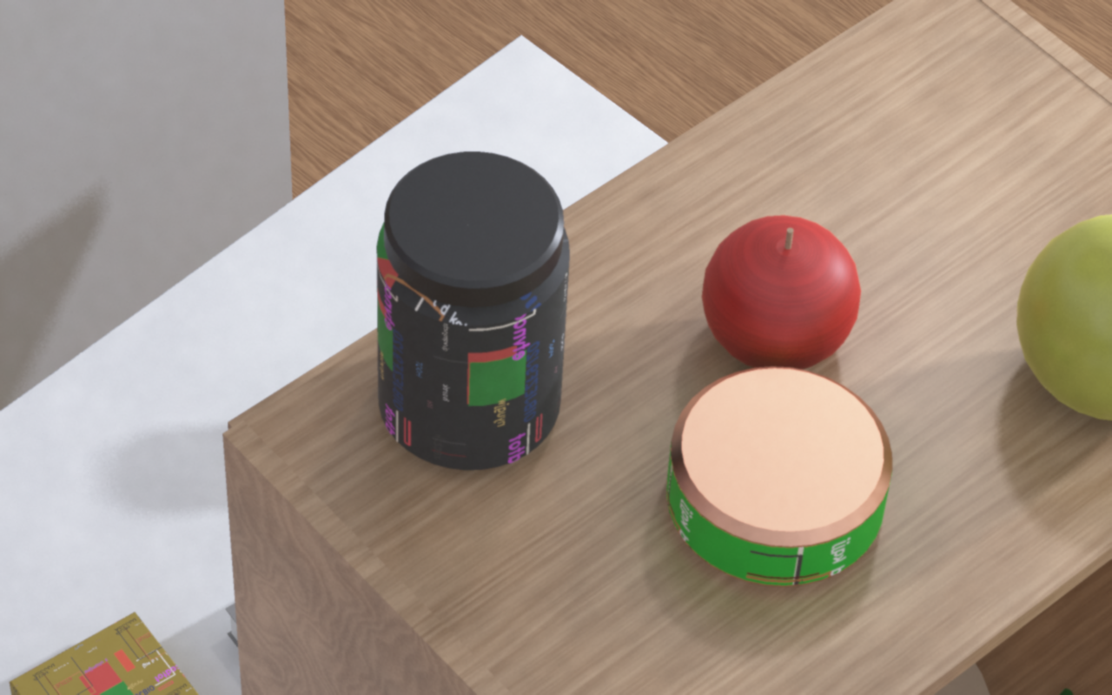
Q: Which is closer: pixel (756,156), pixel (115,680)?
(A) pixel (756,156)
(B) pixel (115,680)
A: (A) pixel (756,156)
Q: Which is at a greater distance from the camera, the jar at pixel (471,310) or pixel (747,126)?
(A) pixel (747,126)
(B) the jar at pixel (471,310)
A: (A) pixel (747,126)
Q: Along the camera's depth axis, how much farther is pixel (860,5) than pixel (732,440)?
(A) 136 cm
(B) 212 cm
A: (B) 212 cm
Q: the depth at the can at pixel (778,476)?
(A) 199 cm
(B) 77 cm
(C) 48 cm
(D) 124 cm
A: (D) 124 cm
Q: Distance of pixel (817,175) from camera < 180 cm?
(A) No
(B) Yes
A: (B) Yes
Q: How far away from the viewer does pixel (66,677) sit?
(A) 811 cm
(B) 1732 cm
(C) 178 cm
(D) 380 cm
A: (C) 178 cm
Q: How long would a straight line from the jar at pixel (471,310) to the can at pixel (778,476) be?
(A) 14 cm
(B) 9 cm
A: (A) 14 cm
